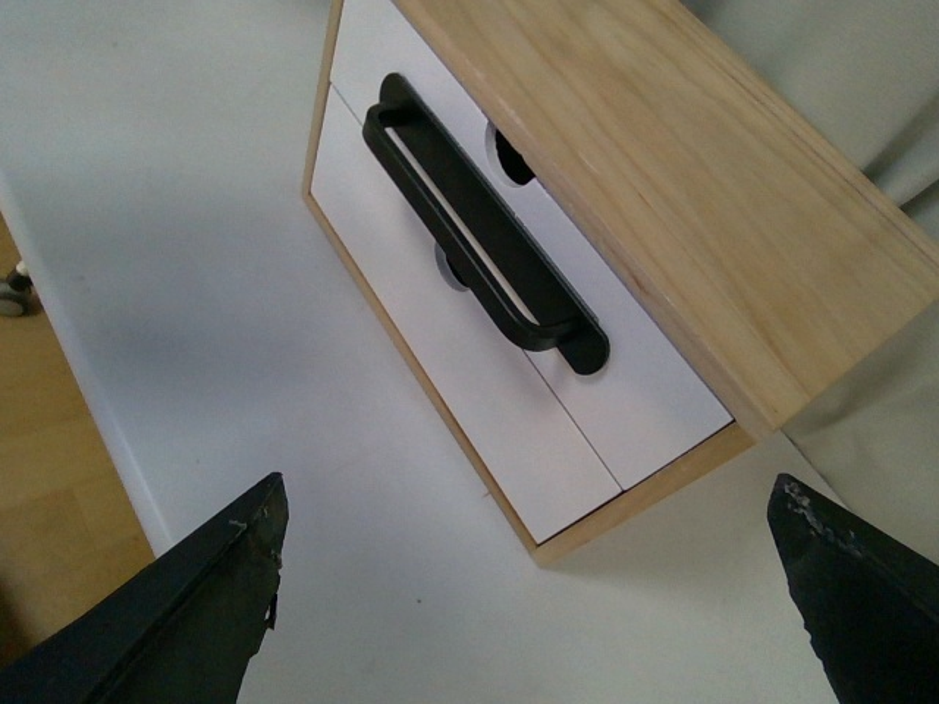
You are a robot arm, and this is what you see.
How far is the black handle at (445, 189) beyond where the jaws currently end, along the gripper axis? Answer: 23.2 cm.
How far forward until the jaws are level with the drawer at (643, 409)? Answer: 14.2 cm.
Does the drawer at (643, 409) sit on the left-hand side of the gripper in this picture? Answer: No.
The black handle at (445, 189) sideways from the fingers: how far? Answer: Left by 2.2 cm.
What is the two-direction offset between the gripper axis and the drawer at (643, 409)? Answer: Right by 7.0 cm and down by 8.3 cm.
